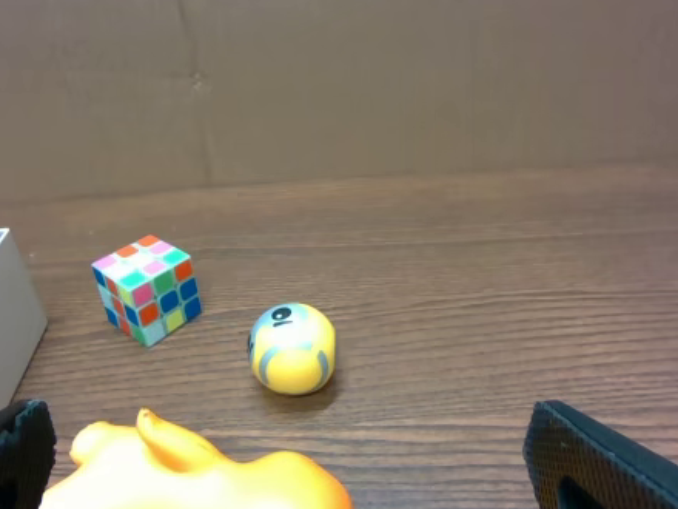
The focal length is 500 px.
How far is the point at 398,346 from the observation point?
370 mm

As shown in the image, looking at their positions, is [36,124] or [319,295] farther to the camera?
[36,124]

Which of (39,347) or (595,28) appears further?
(595,28)

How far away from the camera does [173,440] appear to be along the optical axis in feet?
0.701

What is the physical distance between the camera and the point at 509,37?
0.558m

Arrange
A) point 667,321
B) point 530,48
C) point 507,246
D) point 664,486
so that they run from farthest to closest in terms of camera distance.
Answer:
point 530,48 > point 507,246 > point 667,321 > point 664,486

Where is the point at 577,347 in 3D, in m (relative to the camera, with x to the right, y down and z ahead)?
(0.163, 0.064, 0.366)

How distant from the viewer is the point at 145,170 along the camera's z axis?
59.7 centimetres

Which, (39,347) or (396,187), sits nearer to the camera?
(39,347)

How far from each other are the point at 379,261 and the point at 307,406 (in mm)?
179

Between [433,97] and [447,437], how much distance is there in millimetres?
404

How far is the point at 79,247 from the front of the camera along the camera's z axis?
1.638 ft

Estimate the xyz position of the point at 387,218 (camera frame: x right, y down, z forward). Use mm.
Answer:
(50, -38, 535)

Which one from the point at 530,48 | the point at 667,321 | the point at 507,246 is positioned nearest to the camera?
the point at 667,321

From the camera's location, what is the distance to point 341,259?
0.469 meters

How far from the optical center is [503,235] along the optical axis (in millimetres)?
501

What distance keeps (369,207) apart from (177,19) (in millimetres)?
289

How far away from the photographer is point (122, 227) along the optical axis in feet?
1.753

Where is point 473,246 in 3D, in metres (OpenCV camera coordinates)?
(0.125, -0.008, 0.485)

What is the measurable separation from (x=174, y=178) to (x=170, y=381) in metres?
0.335

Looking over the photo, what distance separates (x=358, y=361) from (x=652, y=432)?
6.86 inches

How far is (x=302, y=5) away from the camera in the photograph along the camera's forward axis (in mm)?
521

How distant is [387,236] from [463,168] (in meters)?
0.186
